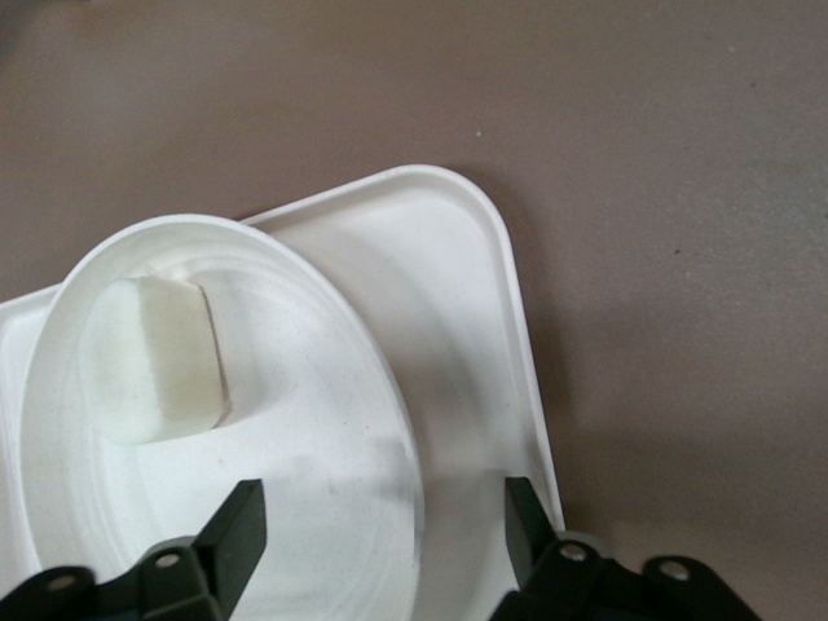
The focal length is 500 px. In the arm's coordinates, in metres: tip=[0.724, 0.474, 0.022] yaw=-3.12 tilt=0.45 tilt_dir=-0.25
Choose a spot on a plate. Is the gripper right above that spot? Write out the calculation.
Plate: pixel (317, 427)
Spot straight below the gripper: (405, 480)
Gap right in the picture ≈ -0.037 m
Gap up in the picture ≈ 0.016 m
Picture right, in the arm's axes = (cos(yaw), sin(yaw)) = (cos(-3.12), sin(-3.12)) = (-1.000, -0.022)
Picture up, in the arm's axes = (-sin(yaw), cos(yaw)) = (0.022, -1.000)
Move = gap right × picture right + gap up × picture up = -0.037 × (-1.000, -0.022) + 0.016 × (0.022, -1.000) = (0.037, -0.015) m
New position = tip + move = (0.724, 0.474) + (0.037, -0.015) = (0.761, 0.459) m
Distance to move = √(0.037² + (-0.015)²) = 0.040 m
Lined up (within 0.02 m)? 0.040 ≥ 0.02, so no
